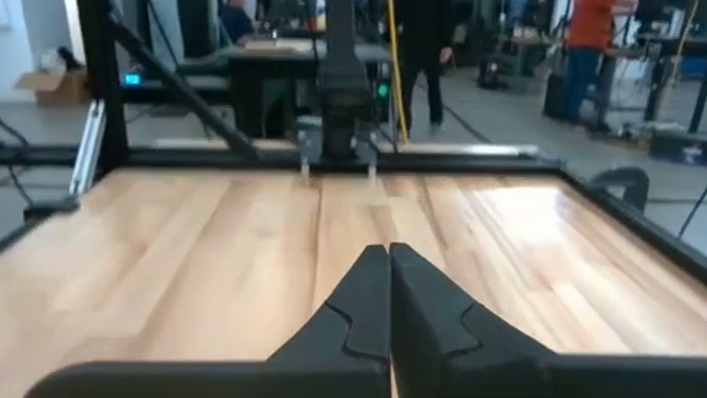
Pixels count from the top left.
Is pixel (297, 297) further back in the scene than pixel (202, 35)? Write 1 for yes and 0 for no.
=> 0
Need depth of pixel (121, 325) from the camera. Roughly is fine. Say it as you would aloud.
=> Thirty-eight centimetres
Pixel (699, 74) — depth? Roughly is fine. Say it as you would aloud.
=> Four hundred eighty-eight centimetres
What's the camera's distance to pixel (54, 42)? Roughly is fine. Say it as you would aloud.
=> Four hundred ninety centimetres
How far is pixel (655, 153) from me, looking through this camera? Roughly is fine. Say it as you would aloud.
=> Four hundred seventeen centimetres
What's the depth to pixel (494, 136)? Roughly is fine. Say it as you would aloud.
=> Four hundred sixty-two centimetres
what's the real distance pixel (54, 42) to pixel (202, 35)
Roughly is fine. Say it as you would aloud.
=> One hundred fifty-eight centimetres
